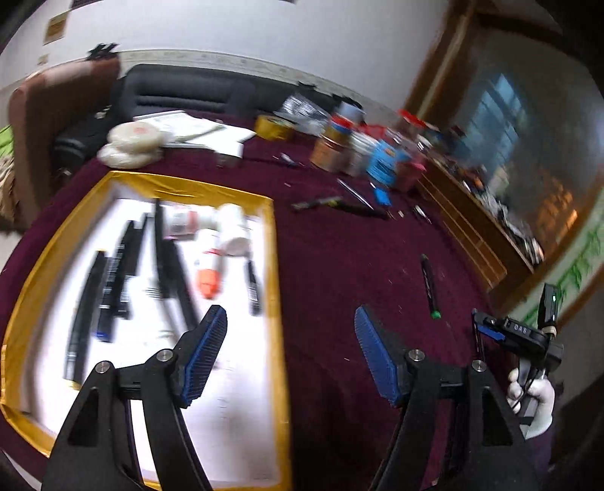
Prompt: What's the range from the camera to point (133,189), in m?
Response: Roughly 0.250 m from the viewpoint.

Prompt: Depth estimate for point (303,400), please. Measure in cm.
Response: Around 16.8 cm.

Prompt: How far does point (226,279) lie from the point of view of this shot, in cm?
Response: Around 23.1 cm.

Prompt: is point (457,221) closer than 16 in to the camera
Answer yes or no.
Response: No

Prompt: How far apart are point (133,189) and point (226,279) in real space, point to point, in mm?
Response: Roughly 181 mm in a straight line.

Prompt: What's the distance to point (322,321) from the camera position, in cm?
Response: Around 23.8 cm.

